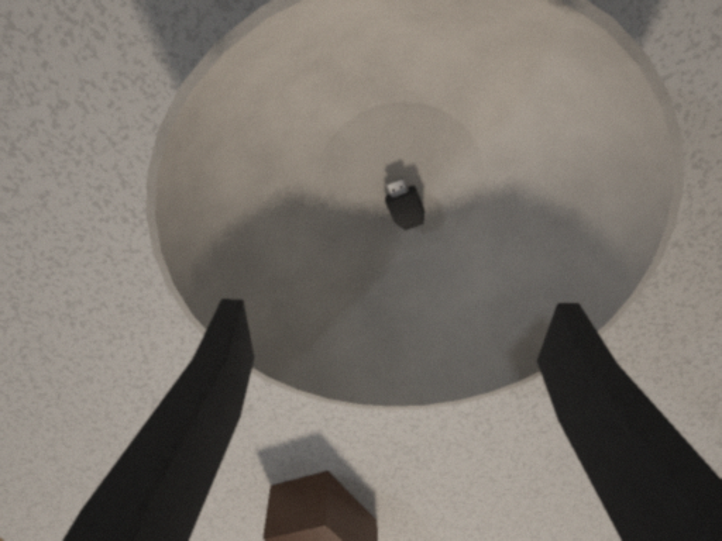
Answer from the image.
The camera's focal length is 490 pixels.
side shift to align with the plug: Right 1 centimetre.
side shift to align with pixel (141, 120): Left 10 centimetres.
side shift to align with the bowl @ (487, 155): Right 4 centimetres.
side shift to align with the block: Left 4 centimetres.
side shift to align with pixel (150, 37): Left 9 centimetres.
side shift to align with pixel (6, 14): Left 14 centimetres.
